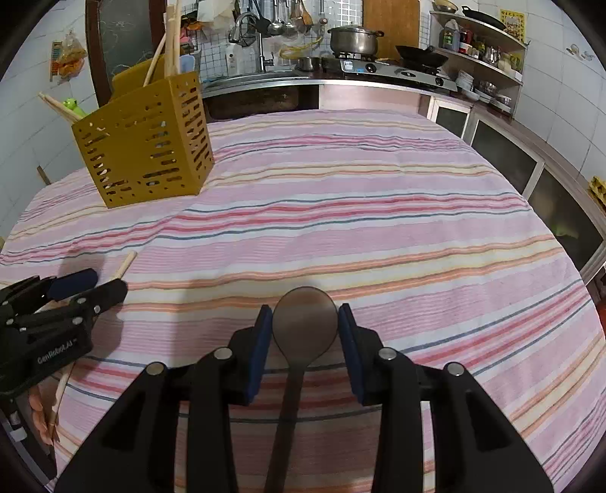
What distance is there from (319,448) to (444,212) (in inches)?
8.20

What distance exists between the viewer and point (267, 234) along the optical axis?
178mm

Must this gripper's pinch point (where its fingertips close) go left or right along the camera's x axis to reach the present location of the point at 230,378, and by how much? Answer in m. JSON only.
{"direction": "left", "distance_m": 0.026}

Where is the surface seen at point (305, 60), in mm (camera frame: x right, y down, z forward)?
(11, -1103, 1040)

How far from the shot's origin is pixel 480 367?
0.332 feet

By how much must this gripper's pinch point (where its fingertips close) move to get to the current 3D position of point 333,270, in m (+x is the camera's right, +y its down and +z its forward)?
(0.019, -0.023, 0.026)

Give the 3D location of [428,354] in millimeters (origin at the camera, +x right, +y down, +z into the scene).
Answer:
(72, 61, 111)

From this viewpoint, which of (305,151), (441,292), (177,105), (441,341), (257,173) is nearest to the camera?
(441,341)

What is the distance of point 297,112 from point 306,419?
0.433m

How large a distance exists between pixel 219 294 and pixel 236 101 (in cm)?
99.5

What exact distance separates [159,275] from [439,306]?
20.1cm

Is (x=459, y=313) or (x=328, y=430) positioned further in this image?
(x=459, y=313)

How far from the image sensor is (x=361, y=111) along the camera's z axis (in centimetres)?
37.5

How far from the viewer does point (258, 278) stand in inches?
6.02

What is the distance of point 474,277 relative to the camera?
0.141 meters

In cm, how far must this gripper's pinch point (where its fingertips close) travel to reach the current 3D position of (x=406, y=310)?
6.2

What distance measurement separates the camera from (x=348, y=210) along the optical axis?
0.637 ft

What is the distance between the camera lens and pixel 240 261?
0.534ft

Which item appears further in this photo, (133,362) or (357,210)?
(357,210)

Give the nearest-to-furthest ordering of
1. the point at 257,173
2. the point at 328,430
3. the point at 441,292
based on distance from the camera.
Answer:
the point at 328,430 < the point at 441,292 < the point at 257,173

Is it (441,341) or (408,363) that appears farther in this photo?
(441,341)

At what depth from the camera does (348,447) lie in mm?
83

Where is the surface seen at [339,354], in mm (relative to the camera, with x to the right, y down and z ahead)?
(20, 58, 119)

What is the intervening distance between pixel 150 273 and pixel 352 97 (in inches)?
41.79

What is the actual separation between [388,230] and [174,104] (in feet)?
0.712

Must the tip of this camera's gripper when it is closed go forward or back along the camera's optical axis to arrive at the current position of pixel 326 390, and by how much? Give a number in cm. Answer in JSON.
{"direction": "back", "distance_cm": 2.3}

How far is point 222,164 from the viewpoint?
0.857 feet
